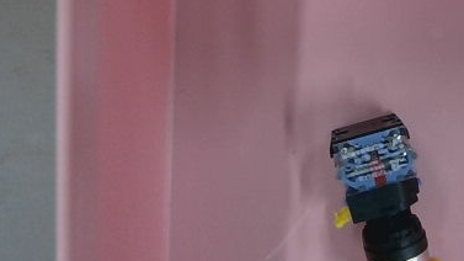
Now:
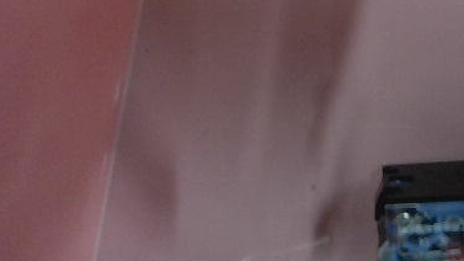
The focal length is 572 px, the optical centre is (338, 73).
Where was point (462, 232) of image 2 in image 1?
[376, 150]
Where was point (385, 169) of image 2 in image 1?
[333, 131]
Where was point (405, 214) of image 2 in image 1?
[344, 148]
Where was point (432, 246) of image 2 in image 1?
[362, 162]
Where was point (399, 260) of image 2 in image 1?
[346, 173]
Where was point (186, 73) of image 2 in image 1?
[207, 99]
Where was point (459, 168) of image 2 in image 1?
[373, 121]
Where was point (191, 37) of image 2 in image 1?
[206, 78]
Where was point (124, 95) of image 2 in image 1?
[173, 120]
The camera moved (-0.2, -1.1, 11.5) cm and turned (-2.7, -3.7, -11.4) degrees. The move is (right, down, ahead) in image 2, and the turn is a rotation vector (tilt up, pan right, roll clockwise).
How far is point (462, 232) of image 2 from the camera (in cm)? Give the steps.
In image 1: (376, 150)
Lens distortion: small
Corrected for the turn = (376, 150) rotated by (2.7, 3.7, 11.4) degrees = (399, 133)
Shift in y = 133 - 232 = -99 px
Pixels from centre = 133 - 73 = 60 px
Depth = (focal length * move down - pixels from centre * move ahead) / shift = (572 * (-1.1) - 60 * 11.5) / (-99) = (-629.2 - 690) / (-99) = -1319.2 / (-99) = 13.3 cm
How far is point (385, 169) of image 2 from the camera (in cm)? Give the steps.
In image 1: (333, 131)
Lens distortion: small
Corrected for the turn = (333, 131) rotated by (2.7, 3.7, 11.4) degrees = (361, 106)
Shift in y = 106 - 169 = -63 px
Pixels from centre = 106 - 73 = 33 px
Depth = (focal length * move down - pixels from centre * move ahead) / shift = (572 * (-1.1) - 33 * 11.5) / (-63) = (-629.2 - 379.5) / (-63) = -1008.7 / (-63) = 16.0 cm
